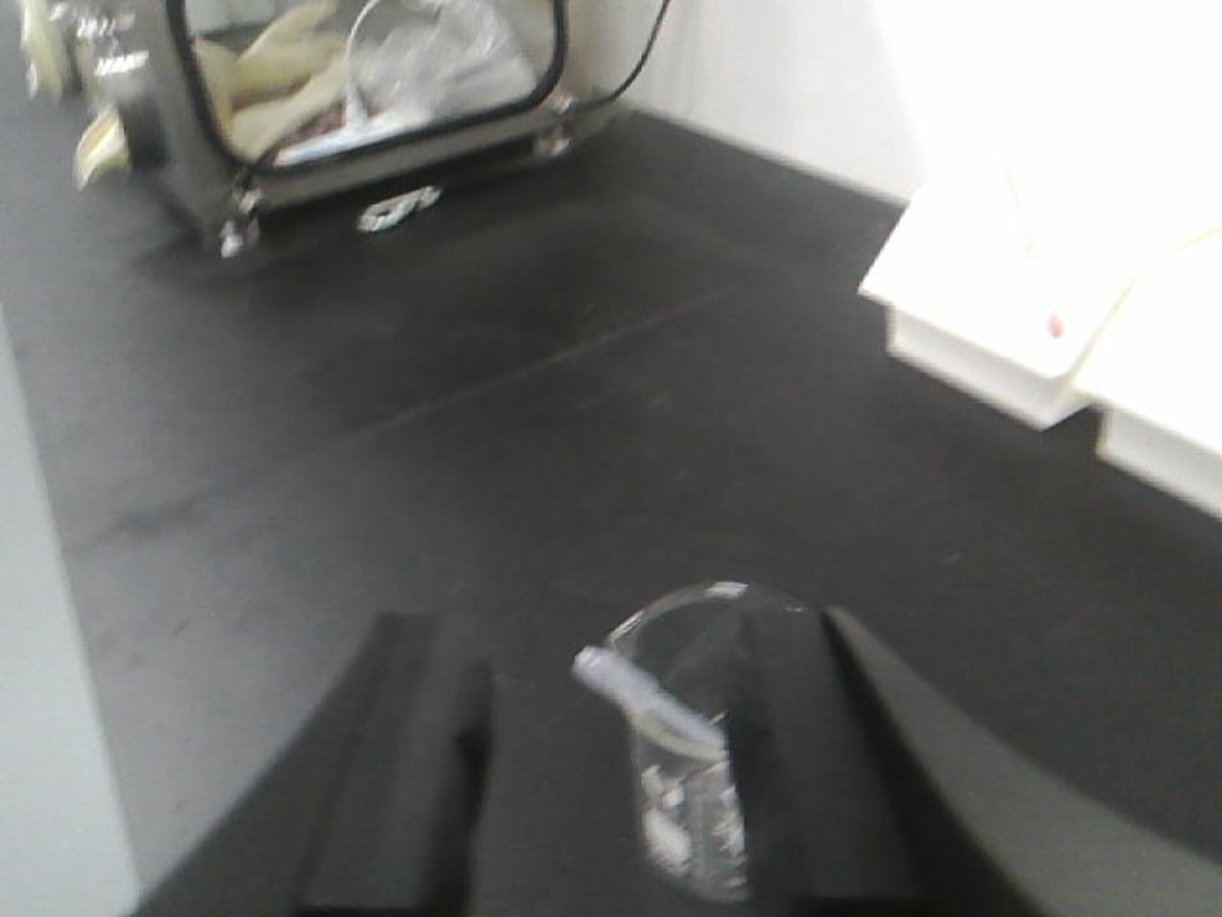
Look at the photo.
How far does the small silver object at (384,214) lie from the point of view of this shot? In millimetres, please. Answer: 972 millimetres
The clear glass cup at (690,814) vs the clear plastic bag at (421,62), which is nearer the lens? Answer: the clear glass cup
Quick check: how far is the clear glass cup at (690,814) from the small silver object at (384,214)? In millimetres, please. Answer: 777 millimetres
